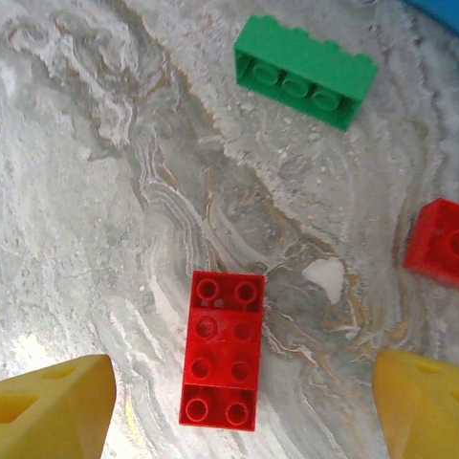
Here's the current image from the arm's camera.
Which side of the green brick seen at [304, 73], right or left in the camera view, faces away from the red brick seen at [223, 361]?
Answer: Right.
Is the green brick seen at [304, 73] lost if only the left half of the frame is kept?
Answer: Yes.
